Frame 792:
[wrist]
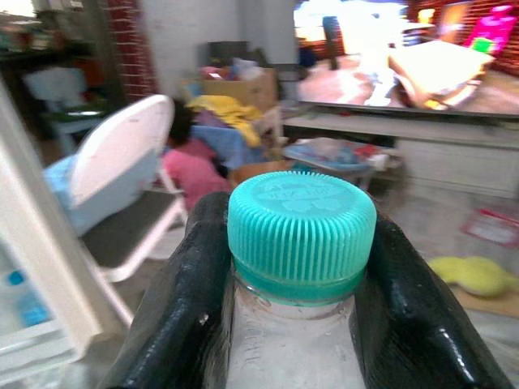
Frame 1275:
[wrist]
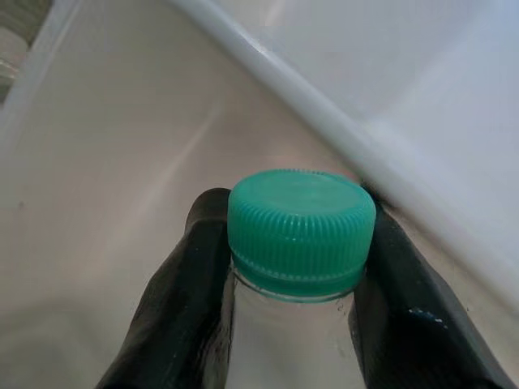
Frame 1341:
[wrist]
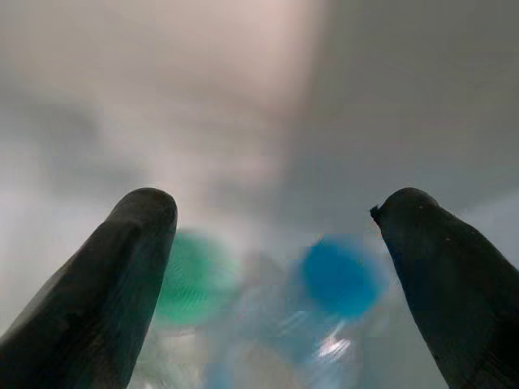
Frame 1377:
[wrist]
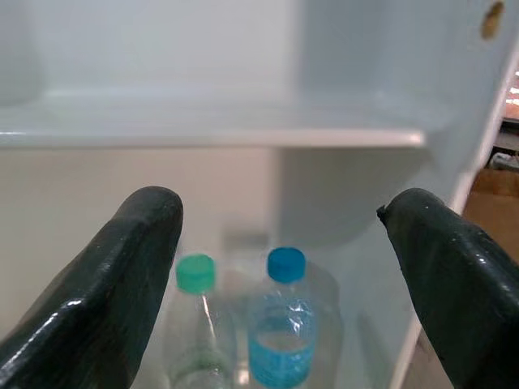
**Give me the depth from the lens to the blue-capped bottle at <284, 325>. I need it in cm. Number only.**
25.4

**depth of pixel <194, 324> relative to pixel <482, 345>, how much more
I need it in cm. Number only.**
23.0

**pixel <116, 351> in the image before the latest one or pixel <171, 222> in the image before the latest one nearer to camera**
pixel <116, 351> in the image before the latest one

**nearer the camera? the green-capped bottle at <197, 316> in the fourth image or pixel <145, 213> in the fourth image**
pixel <145, 213> in the fourth image

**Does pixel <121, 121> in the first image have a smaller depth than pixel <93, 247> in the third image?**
nope

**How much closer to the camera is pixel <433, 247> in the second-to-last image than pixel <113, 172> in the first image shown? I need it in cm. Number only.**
73.0

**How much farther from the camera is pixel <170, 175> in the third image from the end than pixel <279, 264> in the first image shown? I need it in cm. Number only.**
10.6

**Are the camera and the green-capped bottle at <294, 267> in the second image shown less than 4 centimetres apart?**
nope

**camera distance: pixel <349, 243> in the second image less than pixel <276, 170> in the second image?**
yep

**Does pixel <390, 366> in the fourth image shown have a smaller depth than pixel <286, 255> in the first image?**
nope

